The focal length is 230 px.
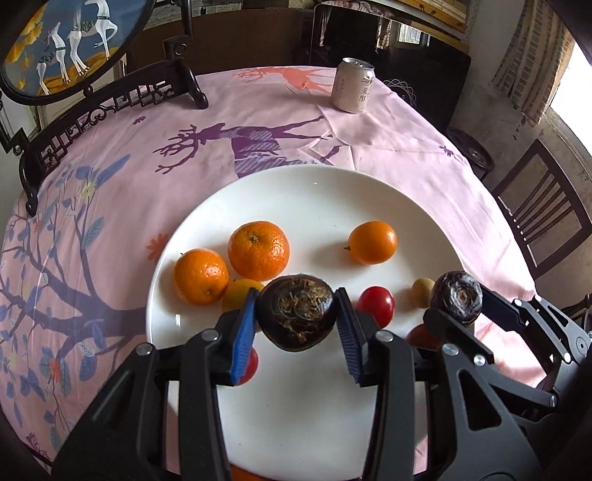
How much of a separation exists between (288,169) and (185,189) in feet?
0.356

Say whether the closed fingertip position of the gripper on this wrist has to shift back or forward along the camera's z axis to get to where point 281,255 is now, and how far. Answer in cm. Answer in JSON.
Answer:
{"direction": "forward", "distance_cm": 2.7}

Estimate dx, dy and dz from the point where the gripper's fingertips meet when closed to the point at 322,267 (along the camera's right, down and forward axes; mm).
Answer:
(22, -8, 54)

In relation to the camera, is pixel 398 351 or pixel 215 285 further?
pixel 215 285

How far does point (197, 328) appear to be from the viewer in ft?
0.477

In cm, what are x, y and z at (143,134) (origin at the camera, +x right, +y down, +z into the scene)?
(-23.9, -15.7, 27.1)

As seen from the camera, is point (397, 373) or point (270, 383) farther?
point (270, 383)

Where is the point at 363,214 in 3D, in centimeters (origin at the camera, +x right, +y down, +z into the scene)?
(6.4, -1.9, 20.9)

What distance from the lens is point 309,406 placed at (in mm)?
127

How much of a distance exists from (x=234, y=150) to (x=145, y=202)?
11.9cm

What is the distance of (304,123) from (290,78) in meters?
0.200

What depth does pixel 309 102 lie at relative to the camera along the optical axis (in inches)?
13.50

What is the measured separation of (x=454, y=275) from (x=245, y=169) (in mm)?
216

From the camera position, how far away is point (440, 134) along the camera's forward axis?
0.330 metres

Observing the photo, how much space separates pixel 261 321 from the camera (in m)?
0.105

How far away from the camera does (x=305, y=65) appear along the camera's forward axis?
818mm

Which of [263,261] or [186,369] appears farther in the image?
[263,261]

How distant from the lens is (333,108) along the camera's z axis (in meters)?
0.337

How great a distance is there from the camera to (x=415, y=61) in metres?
1.188

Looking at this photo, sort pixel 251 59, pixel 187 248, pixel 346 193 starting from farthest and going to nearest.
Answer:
pixel 251 59 > pixel 346 193 > pixel 187 248

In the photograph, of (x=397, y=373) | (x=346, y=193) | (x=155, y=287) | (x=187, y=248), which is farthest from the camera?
(x=346, y=193)

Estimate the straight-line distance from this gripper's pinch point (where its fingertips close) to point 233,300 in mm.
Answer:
39

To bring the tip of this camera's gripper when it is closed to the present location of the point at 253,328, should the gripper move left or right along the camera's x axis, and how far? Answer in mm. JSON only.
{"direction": "left", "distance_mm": 21}

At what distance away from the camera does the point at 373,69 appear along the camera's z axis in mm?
278

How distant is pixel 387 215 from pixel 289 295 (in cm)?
14.0

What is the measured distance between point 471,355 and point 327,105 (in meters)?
0.390

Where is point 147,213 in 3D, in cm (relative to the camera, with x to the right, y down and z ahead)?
(-14.9, -2.2, 19.4)
